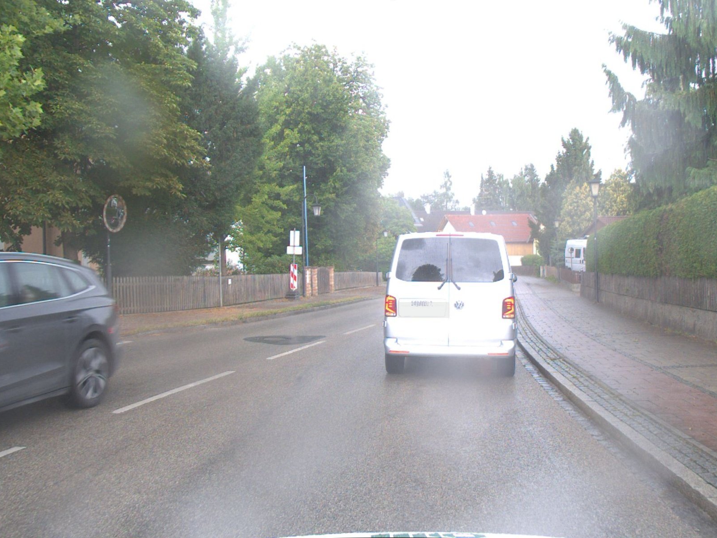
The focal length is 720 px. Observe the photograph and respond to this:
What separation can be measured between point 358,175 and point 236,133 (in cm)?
1872

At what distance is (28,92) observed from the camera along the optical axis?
12.0 meters

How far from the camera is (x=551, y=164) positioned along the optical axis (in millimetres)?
55487

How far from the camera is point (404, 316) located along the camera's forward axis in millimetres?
9630

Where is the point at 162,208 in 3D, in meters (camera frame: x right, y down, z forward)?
(-5.71, -1.69, 21.33)

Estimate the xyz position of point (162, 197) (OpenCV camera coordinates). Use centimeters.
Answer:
(-554, -191, 2072)

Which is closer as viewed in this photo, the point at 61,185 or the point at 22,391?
the point at 22,391

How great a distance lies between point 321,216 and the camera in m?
38.5

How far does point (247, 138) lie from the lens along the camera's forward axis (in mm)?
22264

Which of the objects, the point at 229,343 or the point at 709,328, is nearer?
the point at 709,328

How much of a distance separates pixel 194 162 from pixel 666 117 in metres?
12.3

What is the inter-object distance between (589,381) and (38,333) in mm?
6276

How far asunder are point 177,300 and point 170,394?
44.4 feet

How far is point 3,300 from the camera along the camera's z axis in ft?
21.9

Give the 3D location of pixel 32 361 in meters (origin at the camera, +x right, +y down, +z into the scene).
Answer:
(-3.02, 0.81, 6.86)

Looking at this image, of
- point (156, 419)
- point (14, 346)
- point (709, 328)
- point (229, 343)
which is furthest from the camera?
point (229, 343)

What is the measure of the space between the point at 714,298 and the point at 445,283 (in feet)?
19.7

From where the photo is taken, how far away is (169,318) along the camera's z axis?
19521 millimetres

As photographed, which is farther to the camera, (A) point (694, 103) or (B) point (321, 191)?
(B) point (321, 191)

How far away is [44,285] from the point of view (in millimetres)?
7243

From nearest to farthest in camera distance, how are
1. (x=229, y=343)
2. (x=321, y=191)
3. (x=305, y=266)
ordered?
(x=229, y=343) < (x=305, y=266) < (x=321, y=191)

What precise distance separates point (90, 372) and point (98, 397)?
489 mm

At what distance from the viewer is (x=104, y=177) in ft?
64.8
